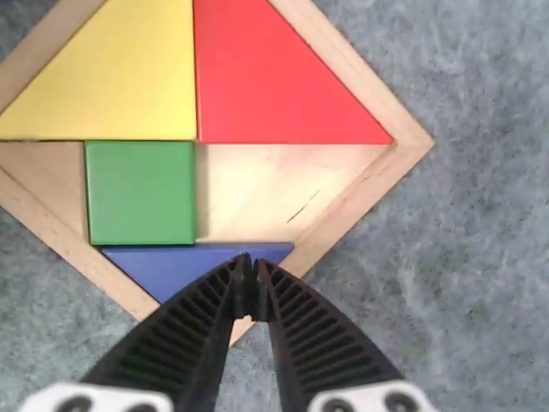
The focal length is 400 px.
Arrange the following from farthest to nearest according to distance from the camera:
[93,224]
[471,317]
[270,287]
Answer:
[471,317]
[93,224]
[270,287]

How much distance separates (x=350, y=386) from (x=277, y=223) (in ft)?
0.251

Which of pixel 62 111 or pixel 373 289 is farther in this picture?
pixel 373 289

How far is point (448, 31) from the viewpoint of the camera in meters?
0.146

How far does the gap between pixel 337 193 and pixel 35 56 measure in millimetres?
112

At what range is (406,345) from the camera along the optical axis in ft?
0.536

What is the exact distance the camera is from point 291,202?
0.149 m

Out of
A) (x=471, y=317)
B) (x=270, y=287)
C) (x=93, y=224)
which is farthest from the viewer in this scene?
(x=471, y=317)

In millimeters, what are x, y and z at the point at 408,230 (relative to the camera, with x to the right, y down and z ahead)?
(53, 10, 156)

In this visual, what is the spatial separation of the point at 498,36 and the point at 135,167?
0.465 feet

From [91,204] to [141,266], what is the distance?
1.07 inches

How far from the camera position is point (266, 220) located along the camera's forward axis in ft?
0.489

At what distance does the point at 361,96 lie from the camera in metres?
0.138

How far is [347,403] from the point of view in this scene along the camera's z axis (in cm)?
7.5

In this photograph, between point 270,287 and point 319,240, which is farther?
point 319,240

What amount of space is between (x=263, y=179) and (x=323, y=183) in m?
0.023

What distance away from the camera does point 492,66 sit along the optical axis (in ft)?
0.490

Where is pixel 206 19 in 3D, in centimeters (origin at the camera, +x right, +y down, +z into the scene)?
(-2.2, -6.1, 13.0)

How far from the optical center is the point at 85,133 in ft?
0.438

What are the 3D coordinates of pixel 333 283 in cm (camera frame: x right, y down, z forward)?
(2.4, 3.1, 15.7)

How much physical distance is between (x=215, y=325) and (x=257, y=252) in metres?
0.049

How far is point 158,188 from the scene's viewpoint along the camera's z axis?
13.9 centimetres

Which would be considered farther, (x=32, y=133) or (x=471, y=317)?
(x=471, y=317)
